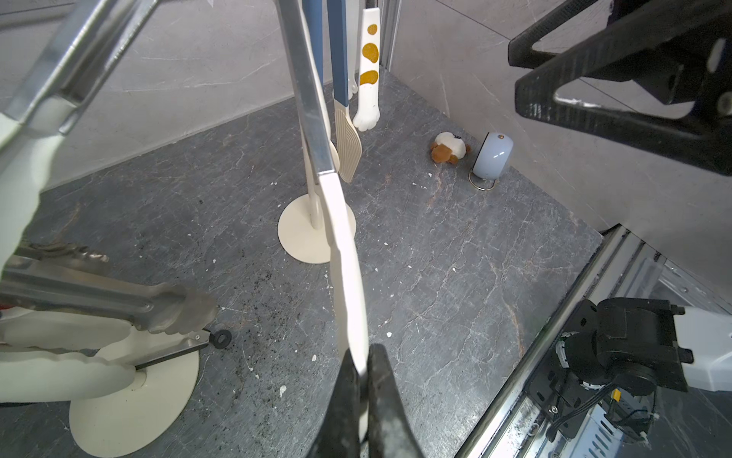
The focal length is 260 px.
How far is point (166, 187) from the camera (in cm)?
48.4
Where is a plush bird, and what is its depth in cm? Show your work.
Location: (448, 147)
Opposite edges: (435, 162), (459, 137)
Apparent size = sqrt((459 - 435)^2 + (162 - 137)^2) = 35 px
Real size ≈ 7.9 cm
Depth = focal length * real size / apparent size = 260 * 7.9 / 35 = 58.7 cm
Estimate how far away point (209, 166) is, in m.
0.52
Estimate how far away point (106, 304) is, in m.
0.17
